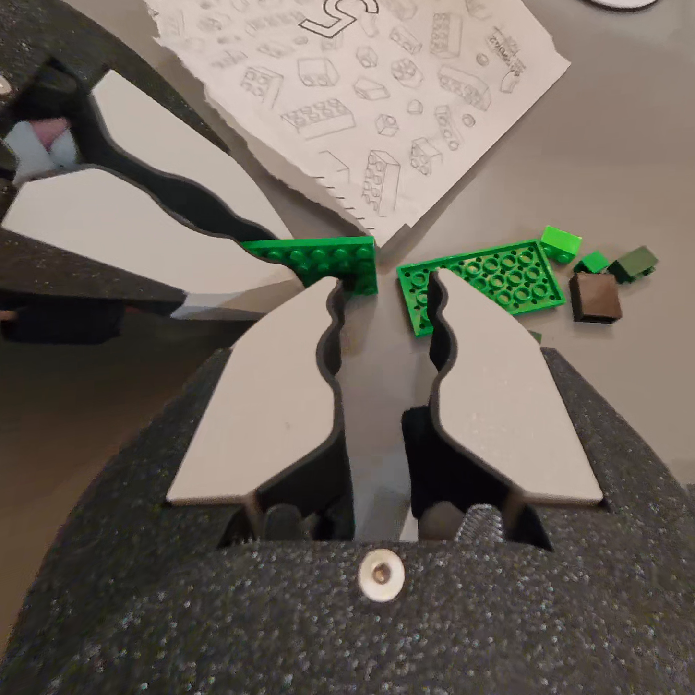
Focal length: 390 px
> Are the camera and pixel (513, 17) separated by more than 0.34 meters? Return JSON.
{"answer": false}
> Are the camera and pixel (453, 174) separated by more than 0.1 meters? Return JSON.
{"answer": true}
> Are the camera and pixel (32, 7) separated by more than 0.049 meters? Return JSON.
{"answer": true}
> Are the camera and pixel (201, 329) separated by more than 0.3 meters? Return JSON.
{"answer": false}
